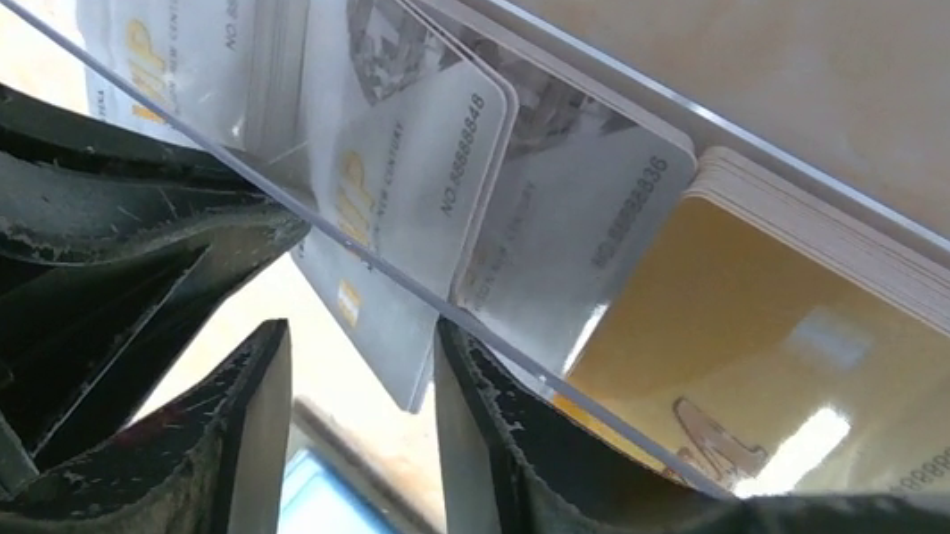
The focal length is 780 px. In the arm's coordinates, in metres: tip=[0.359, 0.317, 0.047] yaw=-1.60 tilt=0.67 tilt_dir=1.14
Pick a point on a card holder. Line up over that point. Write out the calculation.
Card holder: pixel (531, 292)
Going straight down, the gripper lands at: (395, 300)
Error right in the image ≈ 0.028 m
Error up in the image ≈ 0.018 m
Image right, in the arm's axes = (cos(yaw), sin(yaw)) = (cos(-1.60), sin(-1.60)) = (-0.029, -1.000)
Image up, in the arm's axes = (-sin(yaw), cos(yaw)) = (1.000, -0.029)
Move = error right · image right + error up · image up = 0.028 · (-0.029, -1.000) + 0.018 · (1.000, -0.029) = (0.017, -0.029) m
Goal = tip + move = (0.359, 0.317) + (0.017, -0.029) = (0.376, 0.288) m
Length of the move = √(0.017² + (-0.029)²) = 0.034 m
Lined up to begin with (within 0.02 m)? 0.034 ≥ 0.02, so no
